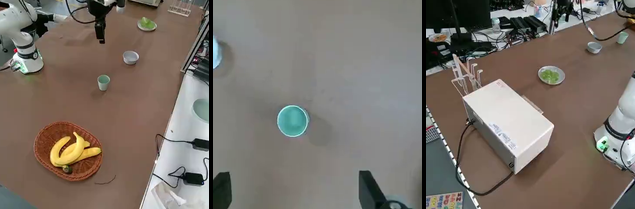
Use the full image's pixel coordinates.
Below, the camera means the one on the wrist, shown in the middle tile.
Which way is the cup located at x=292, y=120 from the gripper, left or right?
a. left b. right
a
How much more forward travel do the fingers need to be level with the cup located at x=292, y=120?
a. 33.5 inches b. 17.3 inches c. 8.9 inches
b
